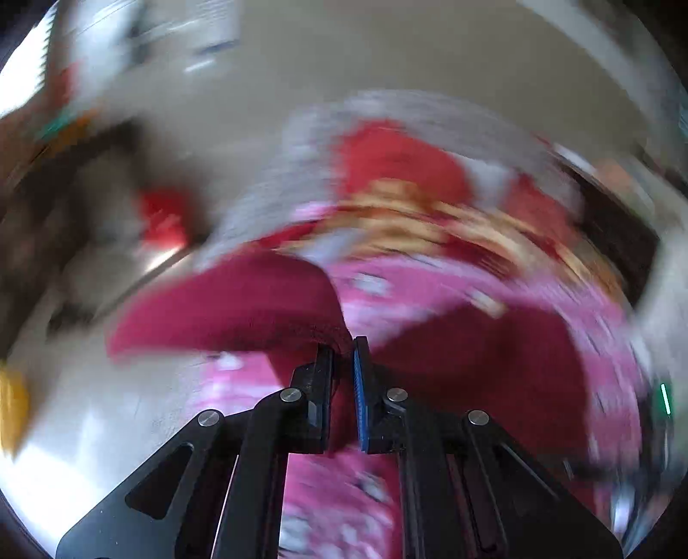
[INFO] the bed at (494,293) or the spot at (428,349) nearer camera: spot at (428,349)
[INFO] the spot at (188,225) depth from viewpoint (cm): 128.9
[INFO] lens-to-spot at (424,191) distance (cm): 64.2
